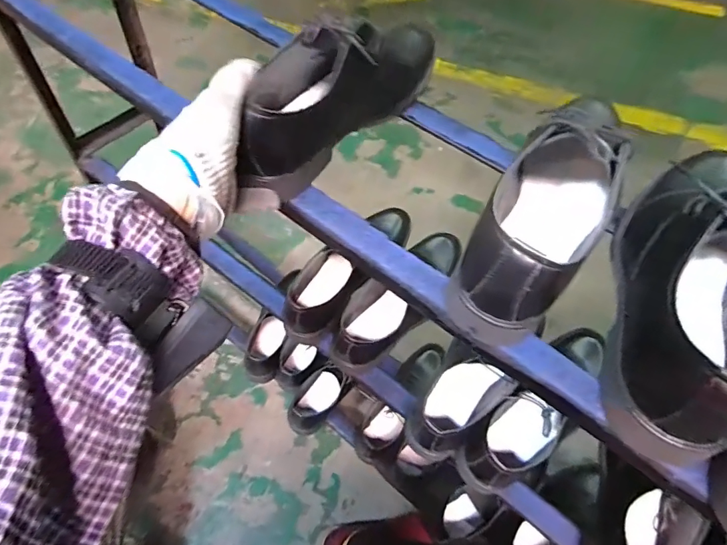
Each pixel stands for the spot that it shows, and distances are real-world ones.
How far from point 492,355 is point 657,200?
19.9 cm

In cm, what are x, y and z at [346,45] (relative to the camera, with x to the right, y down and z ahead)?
(-1.4, -18.0, 34.9)

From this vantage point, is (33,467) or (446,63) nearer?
(33,467)

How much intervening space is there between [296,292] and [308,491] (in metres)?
0.514

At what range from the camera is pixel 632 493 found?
49.3 centimetres

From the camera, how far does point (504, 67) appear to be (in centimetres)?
189.2

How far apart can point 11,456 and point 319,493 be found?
2.766ft

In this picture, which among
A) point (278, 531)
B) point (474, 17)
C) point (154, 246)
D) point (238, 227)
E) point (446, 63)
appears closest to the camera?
point (154, 246)

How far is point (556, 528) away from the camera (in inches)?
21.49

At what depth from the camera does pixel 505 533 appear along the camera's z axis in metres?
0.736

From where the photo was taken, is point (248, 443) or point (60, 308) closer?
point (60, 308)

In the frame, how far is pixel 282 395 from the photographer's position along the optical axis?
999 millimetres

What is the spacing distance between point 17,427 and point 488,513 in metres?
0.767

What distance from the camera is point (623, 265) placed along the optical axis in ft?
1.188

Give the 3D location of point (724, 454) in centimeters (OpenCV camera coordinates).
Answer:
(22.9, 11.6, 29.2)

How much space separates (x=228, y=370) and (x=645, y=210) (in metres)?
0.907

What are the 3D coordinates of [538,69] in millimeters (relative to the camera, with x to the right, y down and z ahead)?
(719, -839, 1860)

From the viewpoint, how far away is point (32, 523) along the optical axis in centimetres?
17.4

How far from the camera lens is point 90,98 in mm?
1334

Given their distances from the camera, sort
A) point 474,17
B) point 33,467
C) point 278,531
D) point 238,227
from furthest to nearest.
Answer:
point 474,17 > point 238,227 > point 278,531 > point 33,467

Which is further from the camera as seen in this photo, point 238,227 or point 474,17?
point 474,17

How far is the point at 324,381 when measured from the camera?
1.002 meters

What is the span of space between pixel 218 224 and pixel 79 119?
4.475 feet
